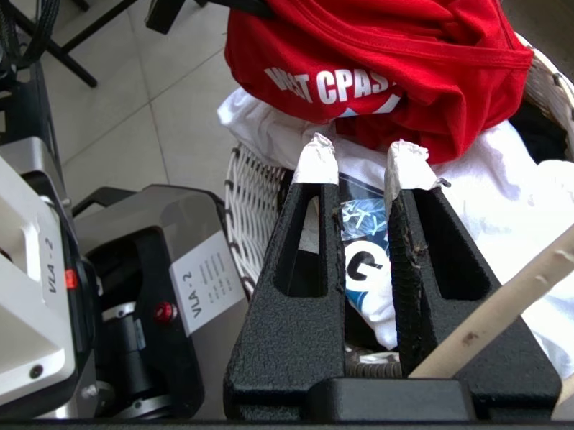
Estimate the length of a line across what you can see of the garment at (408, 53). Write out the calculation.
Physical size ≈ 23.8 cm
Edge pixels: (230, 15), (525, 78)
Size in pixels = √((525 − 230)² + (78 − 15)²) = 302 px
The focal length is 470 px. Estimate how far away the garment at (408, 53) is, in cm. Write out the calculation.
Depth = focal length × physical size ÷ size in pixels = 470 × 23.8 ÷ 302 = 37.0 cm
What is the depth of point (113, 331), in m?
0.62
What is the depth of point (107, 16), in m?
1.24
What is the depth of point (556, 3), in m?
0.80
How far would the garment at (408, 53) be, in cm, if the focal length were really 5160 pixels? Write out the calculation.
Depth = focal length × physical size ÷ size in pixels = 5160 × 23.8 ÷ 302 = 406.6 cm
